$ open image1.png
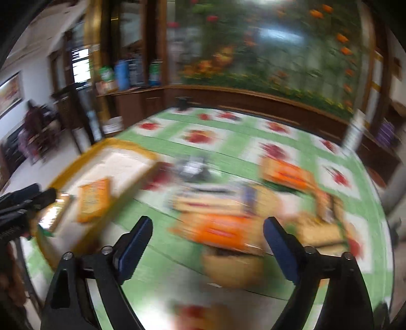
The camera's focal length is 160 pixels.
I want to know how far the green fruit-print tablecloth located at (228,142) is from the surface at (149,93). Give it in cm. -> 127.9 cm
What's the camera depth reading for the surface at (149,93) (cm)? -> 128.2 cm
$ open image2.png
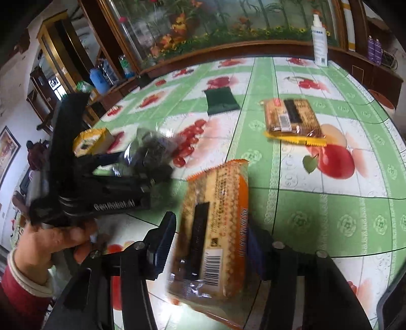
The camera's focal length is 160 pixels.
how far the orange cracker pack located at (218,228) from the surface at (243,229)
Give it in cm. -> 1.6 cm
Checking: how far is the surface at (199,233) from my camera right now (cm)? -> 9.9 cm
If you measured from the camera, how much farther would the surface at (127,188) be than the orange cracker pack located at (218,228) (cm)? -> 2.6 cm
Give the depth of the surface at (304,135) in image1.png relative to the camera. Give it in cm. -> 47.2 cm
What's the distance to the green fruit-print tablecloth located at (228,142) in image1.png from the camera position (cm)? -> 40.8 cm
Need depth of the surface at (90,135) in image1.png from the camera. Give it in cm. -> 83.9 cm
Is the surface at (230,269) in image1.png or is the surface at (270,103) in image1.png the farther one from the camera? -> the surface at (270,103) in image1.png
